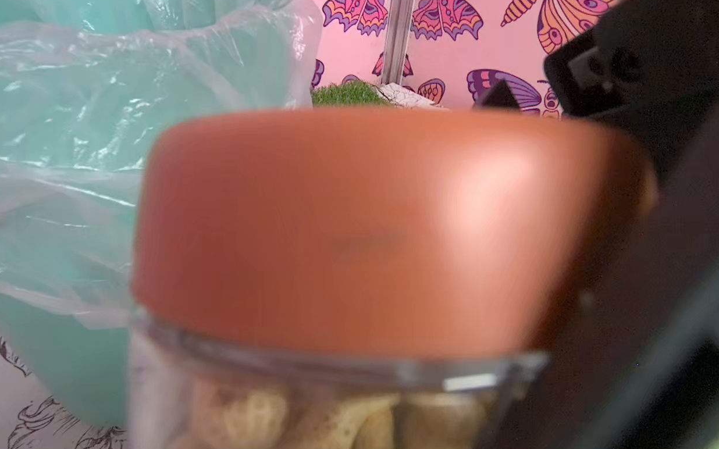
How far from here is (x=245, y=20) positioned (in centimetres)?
19.0

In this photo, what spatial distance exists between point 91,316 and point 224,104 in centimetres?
11.0

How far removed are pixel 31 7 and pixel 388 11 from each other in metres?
0.611

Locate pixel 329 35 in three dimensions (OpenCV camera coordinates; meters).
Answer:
(-0.051, -0.310, 0.674)

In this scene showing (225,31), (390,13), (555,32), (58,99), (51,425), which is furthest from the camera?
(390,13)

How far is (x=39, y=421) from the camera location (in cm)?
30.9

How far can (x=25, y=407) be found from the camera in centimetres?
31.4

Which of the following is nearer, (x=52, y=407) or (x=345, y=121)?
(x=345, y=121)

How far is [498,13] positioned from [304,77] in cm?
56.3

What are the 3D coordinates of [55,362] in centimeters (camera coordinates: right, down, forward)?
(-17.2, 7.3, 24.1)

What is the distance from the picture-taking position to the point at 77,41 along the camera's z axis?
0.137m

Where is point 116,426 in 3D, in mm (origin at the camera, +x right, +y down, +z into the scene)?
(-175, 137, 307)

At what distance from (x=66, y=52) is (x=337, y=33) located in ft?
2.018

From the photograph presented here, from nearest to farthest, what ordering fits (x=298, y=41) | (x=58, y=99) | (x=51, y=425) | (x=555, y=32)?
(x=58, y=99) < (x=298, y=41) < (x=51, y=425) < (x=555, y=32)

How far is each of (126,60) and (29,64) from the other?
2.7 centimetres

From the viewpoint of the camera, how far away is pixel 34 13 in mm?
280

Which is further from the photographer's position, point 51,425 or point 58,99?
point 51,425

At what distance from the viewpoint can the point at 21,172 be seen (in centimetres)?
12.9

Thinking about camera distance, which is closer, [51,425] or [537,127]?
[537,127]

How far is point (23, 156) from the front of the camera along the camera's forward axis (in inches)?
5.18

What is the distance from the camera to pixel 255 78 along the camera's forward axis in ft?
0.655

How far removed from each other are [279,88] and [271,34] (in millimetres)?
27

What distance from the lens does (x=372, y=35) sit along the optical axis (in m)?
0.753
